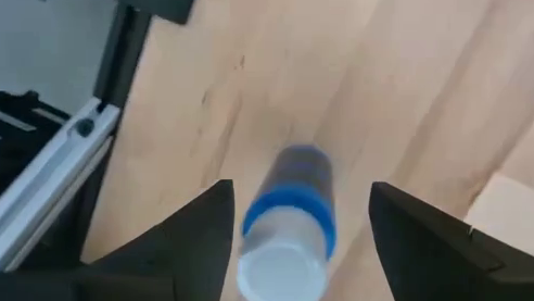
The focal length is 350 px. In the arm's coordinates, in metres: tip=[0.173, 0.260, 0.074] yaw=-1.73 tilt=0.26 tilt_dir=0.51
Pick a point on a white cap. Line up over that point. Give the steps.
White cap: at (288, 233)
Going straight down, the gripper lands at: (308, 219)
Offset right in the image ≈ -0.003 m
Offset up in the image ≈ 0.001 m
Image right, in the arm's axes = (cos(yaw), sin(yaw)) = (cos(-1.73), sin(-1.73)) = (-0.159, -0.987)
Image up, in the arm's axes = (-sin(yaw), cos(yaw)) = (0.987, -0.159)
Move = offset right × image right + offset up × image up = -0.003 × (-0.159, -0.987) + 0.001 × (0.987, -0.159) = (0.001, 0.003) m
New position = tip + move = (0.173, 0.260) + (0.001, 0.003) = (0.174, 0.263) m
Length of the move = √(0.001² + 0.003²) = 0.003 m
Already lined up (within 0.02 m)? 0.003 < 0.02, so yes
